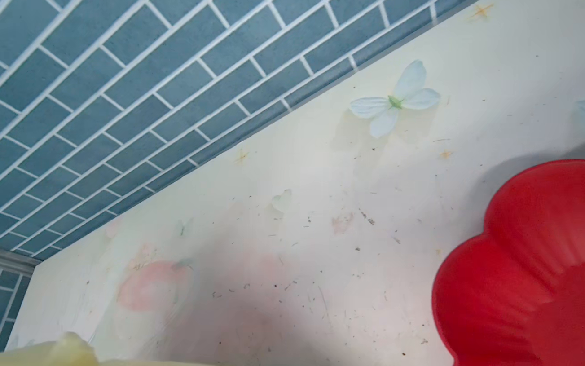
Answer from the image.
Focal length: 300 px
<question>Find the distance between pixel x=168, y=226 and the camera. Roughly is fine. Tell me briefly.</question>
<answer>Pixel x=168, y=226 lies at roughly 21 inches from the camera.</answer>
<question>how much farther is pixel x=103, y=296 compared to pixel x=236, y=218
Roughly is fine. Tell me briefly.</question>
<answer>Pixel x=103, y=296 sits deeper in the scene than pixel x=236, y=218, by 4 inches.</answer>
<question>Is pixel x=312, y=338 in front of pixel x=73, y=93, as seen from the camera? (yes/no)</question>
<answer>yes</answer>
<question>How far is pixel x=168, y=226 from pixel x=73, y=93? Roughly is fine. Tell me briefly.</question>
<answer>The 3D distance between pixel x=168, y=226 and pixel x=73, y=93 comes to 9 inches.</answer>
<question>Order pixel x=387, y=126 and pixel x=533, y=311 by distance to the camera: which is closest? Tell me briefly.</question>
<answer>Out of pixel x=387, y=126 and pixel x=533, y=311, closest to the camera is pixel x=533, y=311.</answer>
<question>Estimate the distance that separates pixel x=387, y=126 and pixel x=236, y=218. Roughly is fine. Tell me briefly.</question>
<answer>The vector from pixel x=387, y=126 to pixel x=236, y=218 has a length of 10 inches.</answer>
